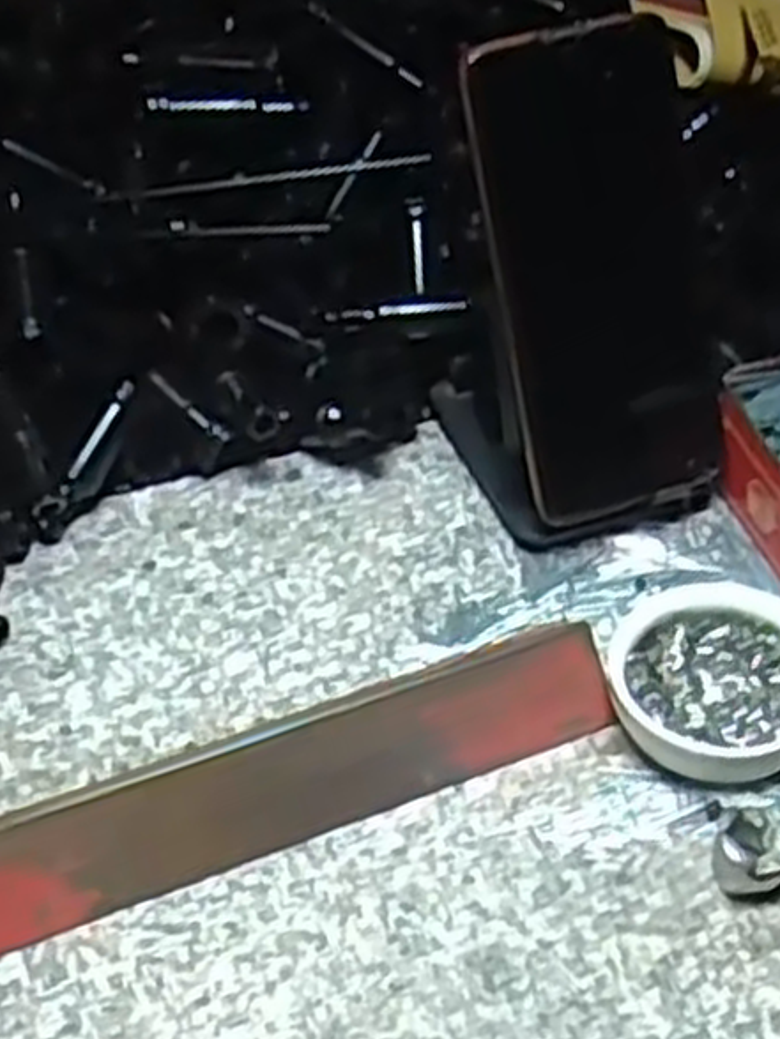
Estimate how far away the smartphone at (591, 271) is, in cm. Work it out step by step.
Edge pixels: (555, 28), (626, 514)
True span across the view ≈ 17.3 cm
Apparent span = √((626 - 555)² + (514 - 28)²) = 491 px
Focal length ≈ 1360 px
Depth = focal length × true span / apparent span = 1360 × 17.3 / 491 = 47.9 cm
